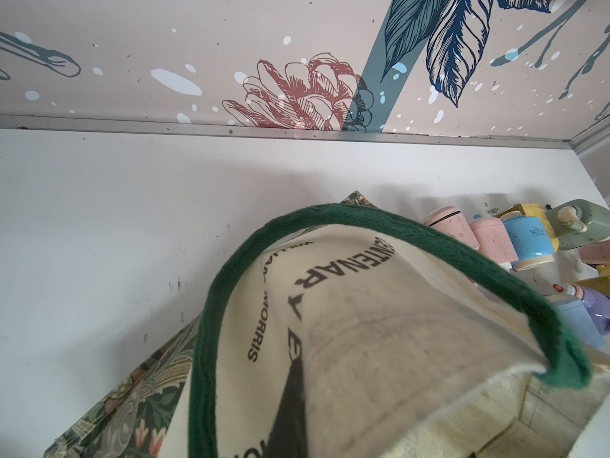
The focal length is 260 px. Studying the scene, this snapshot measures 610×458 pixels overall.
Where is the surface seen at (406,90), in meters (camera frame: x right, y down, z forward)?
(0.179, -0.229, 0.446)

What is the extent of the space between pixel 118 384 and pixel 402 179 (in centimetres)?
46.6

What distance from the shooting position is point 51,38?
11.78 inches

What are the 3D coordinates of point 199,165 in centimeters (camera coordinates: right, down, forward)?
(-15.6, -8.9, 38.1)

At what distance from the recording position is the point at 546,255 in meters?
0.36

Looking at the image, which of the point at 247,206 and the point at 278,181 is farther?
the point at 278,181

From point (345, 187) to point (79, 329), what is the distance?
0.38m

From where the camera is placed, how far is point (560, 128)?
0.61 m

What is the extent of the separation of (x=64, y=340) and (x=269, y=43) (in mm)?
406

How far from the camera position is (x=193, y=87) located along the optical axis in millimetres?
379

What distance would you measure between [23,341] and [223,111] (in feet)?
1.19

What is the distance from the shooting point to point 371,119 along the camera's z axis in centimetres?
49.2

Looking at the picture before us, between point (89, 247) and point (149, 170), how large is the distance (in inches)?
4.64

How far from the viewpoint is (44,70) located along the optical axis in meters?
0.33

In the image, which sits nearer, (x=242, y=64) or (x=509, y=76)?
(x=242, y=64)

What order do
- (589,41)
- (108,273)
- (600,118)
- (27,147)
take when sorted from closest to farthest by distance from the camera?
(108,273)
(27,147)
(589,41)
(600,118)

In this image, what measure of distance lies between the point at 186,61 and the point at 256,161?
0.15 meters

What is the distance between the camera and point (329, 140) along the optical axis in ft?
1.56

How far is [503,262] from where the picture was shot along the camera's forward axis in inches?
13.39

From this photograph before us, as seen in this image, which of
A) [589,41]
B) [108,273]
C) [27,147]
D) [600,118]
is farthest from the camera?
[600,118]

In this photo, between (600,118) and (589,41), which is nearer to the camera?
(589,41)

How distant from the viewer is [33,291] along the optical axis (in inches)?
11.05

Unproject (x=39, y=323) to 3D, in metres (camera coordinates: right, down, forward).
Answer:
(-0.278, 0.093, 0.271)
